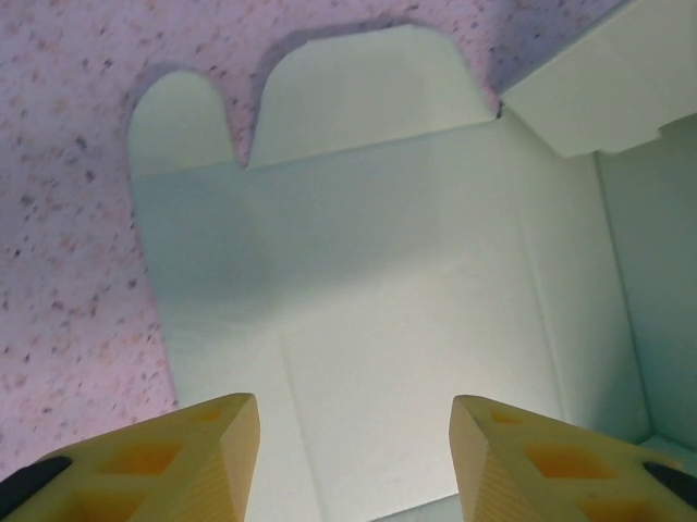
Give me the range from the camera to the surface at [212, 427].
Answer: 2.9 inches
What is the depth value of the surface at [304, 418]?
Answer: 6.2 inches
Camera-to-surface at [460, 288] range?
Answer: 6.5 inches
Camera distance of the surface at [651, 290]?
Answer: 6.5 inches
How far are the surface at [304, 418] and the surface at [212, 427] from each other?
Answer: 3.5 inches
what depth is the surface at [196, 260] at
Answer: 6.0 inches
